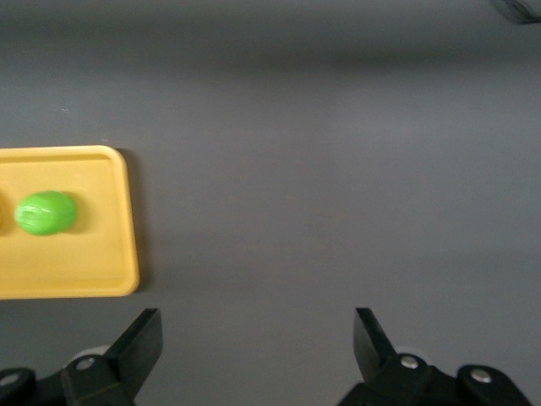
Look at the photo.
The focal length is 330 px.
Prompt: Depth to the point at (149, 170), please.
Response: 568 millimetres.

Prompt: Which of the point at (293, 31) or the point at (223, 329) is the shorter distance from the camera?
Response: The point at (293, 31).

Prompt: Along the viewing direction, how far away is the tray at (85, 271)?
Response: 600 millimetres.

